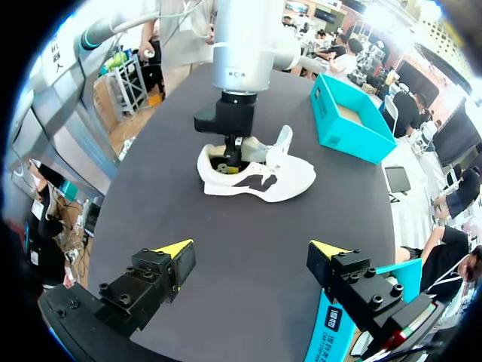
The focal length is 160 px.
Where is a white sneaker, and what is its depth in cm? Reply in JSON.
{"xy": [283, 176], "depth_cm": 34.9}
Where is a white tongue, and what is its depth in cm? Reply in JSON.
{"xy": [276, 154], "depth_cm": 30.4}
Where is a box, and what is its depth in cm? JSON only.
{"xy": [352, 127], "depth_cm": 40.1}
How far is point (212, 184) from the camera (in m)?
0.35
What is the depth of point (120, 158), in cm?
81.8
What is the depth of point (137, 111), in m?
1.55
